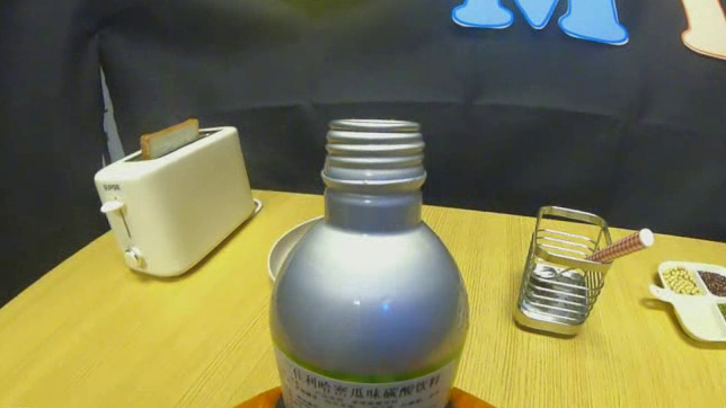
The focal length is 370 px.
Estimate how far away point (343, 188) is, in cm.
9.1
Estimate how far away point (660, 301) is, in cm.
30.9
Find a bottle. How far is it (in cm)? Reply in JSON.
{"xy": [372, 302], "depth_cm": 8.7}
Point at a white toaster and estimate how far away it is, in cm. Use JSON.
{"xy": [176, 201], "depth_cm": 40.4}
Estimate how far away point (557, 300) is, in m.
0.295
